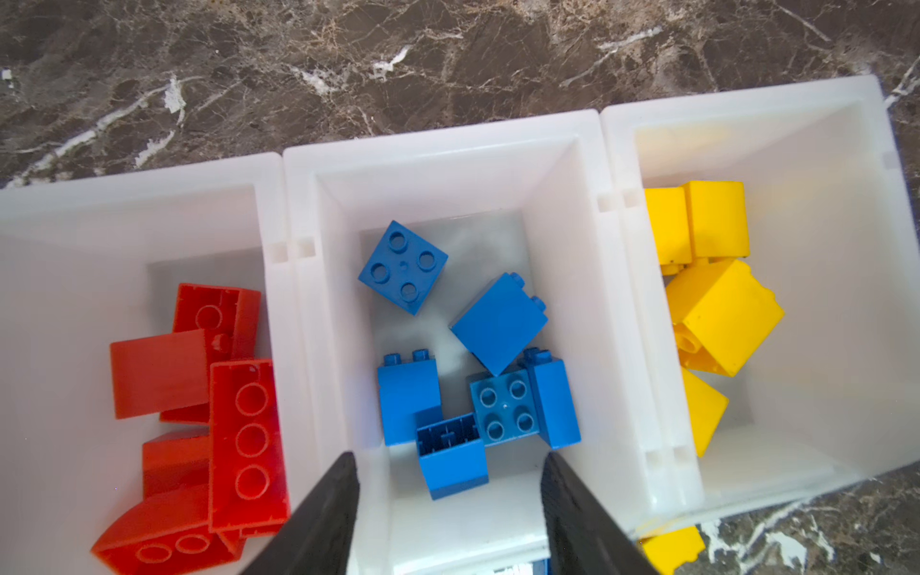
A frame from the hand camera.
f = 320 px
State the lateral offset of the small blue plastic brick near (404, 266) with respect to the gripper tips. In centimeters, please. Roughly is fine.
Answer: left 2 centimetres
State the lateral offset of the small yellow lego near (726, 312) with respect to the gripper tips. In centimeters, please. Roughly is fine.
Answer: right 12 centimetres
For the small blue plastic brick near (404, 266), give the up-or-down offset from the gripper's boresight in the wrist image. In centimeters, please. Roughly is fine.
Answer: up 3 centimetres
